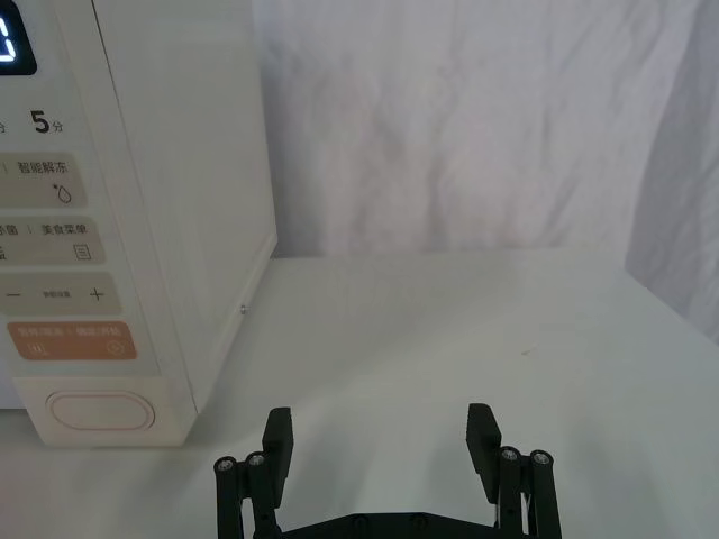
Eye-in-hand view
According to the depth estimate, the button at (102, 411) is 0.242 m from the camera.
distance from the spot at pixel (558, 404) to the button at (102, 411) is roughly 0.277 m
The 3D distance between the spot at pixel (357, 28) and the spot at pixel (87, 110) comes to 0.363 m.
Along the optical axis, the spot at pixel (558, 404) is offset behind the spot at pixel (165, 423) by 0.041 m.
